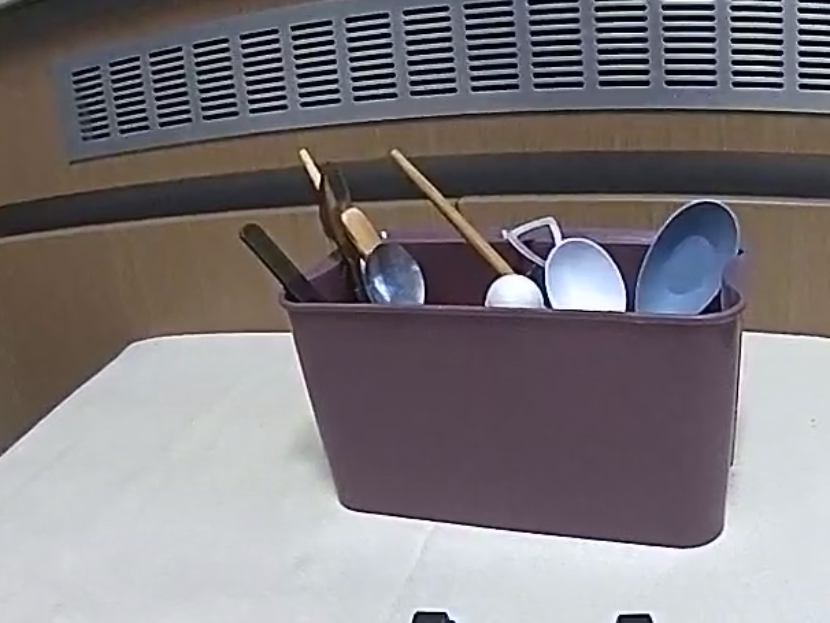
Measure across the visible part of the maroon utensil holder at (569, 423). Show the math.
Physical size ≈ 18.0 cm
Opposite edges: (300, 363), (736, 411)
Size in the image = √((736 − 300)² + (411 − 363)²) = 439 px
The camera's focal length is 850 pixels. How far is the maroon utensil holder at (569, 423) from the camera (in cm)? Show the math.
Distance = focal length × physical size ÷ size in the image = 850 × 18.0 ÷ 439 = 34.9 cm
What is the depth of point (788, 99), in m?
0.434
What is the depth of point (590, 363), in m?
0.310
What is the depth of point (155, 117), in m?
0.517
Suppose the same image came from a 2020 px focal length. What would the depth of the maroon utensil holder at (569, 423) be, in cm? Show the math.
Distance = focal length × physical size ÷ size in the image = 2020 × 18.0 ÷ 439 = 82.8 cm
